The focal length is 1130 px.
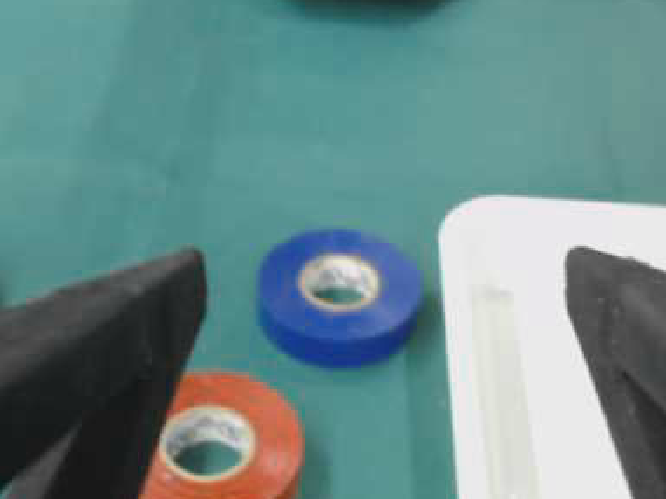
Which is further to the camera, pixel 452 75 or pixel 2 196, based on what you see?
pixel 452 75

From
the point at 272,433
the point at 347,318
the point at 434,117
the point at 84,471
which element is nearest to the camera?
the point at 84,471

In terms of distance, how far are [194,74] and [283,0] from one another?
0.103 meters

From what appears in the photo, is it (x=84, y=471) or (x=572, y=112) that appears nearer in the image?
(x=84, y=471)

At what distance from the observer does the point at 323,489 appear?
17.51 inches

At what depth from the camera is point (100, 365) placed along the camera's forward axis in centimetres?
11.8

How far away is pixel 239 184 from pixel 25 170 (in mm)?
107

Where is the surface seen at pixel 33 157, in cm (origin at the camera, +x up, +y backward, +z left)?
(4.7, -58.6, 15.2)

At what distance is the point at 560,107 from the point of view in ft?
2.153

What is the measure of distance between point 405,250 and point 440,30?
0.701 ft

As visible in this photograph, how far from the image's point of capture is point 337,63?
2.211 feet

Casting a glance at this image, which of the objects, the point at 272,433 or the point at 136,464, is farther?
the point at 272,433

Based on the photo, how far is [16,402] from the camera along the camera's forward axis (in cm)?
9.9

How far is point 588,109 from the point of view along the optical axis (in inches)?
25.87

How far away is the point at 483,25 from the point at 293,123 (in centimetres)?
17.0

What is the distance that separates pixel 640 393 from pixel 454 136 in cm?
50.4

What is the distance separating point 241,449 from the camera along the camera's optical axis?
45.1cm

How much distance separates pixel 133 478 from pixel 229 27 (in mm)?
588

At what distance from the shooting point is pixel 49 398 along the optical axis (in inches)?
4.17

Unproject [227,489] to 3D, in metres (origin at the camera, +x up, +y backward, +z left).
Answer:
(-0.088, -0.422, 0.039)

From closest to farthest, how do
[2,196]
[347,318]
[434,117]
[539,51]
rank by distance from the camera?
[347,318] → [2,196] → [434,117] → [539,51]

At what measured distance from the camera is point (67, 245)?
0.539 metres

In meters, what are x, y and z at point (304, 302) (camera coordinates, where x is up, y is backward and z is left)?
(-0.023, -0.492, 0.012)
